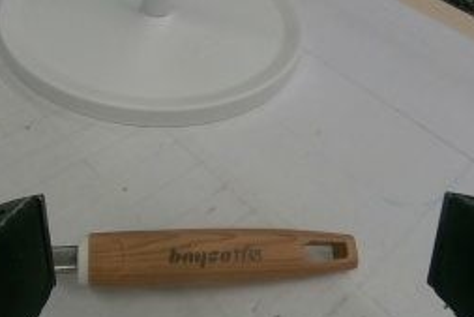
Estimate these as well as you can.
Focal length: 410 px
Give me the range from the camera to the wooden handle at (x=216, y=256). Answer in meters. 0.164 meters
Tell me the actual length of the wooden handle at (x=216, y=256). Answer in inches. 4.7 inches
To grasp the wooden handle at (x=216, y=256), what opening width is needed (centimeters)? 2.2 centimeters
